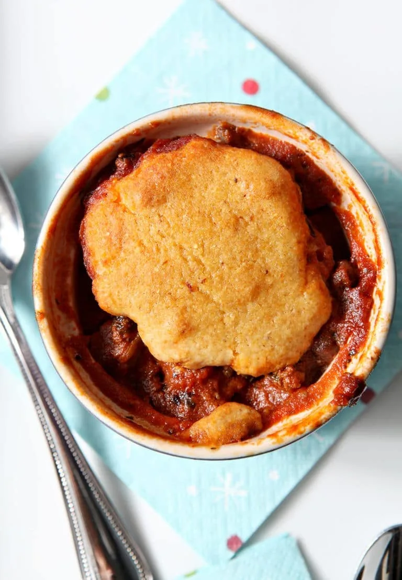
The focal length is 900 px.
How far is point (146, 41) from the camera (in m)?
0.30
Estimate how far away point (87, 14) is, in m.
0.31
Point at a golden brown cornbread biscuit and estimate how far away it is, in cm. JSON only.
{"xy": [207, 256], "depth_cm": 24.6}
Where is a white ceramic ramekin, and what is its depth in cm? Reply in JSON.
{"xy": [68, 247], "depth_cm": 26.4}
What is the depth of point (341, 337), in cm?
25.5
